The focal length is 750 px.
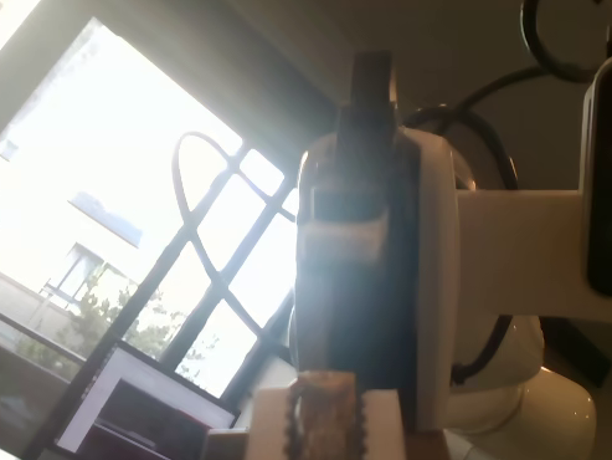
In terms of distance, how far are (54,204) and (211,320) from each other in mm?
788

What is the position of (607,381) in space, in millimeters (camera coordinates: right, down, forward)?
(1198, 599, 2973)

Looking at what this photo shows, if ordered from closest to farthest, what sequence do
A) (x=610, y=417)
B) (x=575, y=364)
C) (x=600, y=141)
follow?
(x=600, y=141) < (x=610, y=417) < (x=575, y=364)

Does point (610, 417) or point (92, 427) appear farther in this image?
point (610, 417)

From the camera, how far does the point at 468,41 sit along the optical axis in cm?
199.3

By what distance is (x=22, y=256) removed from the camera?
2.988 meters

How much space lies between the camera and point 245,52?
2.664 meters

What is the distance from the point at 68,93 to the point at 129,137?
0.273 meters

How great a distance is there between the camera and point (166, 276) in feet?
10.367

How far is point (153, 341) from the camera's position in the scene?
3.150 meters

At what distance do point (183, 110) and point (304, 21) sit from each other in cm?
90.1

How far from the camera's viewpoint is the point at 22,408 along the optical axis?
9.788 ft

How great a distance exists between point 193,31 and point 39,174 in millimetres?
829

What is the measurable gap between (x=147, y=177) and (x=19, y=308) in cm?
70.2

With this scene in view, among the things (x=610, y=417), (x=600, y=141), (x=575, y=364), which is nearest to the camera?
(x=600, y=141)

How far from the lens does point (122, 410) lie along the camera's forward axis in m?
2.236

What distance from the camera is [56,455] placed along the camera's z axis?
7.347 ft

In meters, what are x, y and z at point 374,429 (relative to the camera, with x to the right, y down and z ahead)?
(0.011, 0.031, 0.118)

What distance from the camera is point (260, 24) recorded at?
2.529m

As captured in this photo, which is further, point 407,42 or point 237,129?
point 237,129

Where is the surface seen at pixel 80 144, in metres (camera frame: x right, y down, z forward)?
(-0.872, -0.328, 2.990)

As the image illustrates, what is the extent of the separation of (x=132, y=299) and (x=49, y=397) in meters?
0.484

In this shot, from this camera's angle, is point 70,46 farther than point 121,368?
Yes
